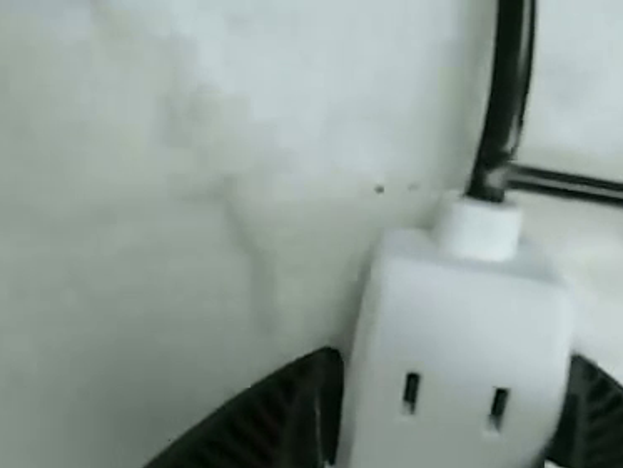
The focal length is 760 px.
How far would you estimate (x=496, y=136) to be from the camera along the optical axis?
122mm

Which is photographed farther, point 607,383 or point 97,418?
point 97,418

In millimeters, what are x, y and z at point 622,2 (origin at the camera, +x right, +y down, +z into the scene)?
(49, -37, 120)

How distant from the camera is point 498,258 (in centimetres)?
12.1

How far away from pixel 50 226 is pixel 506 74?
86mm

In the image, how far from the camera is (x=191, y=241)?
0.463 ft

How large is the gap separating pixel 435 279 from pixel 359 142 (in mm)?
29

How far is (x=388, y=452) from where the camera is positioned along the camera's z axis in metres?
0.121

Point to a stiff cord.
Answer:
(516, 30)

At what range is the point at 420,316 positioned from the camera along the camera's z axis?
11.6 cm

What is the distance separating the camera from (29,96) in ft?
0.461

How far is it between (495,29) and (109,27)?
0.212 ft

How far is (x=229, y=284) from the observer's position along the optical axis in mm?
142

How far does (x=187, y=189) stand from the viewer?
13.9 centimetres

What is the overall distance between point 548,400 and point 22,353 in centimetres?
10.2

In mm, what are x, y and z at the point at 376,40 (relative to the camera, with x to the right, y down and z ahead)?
(11, -32, 126)
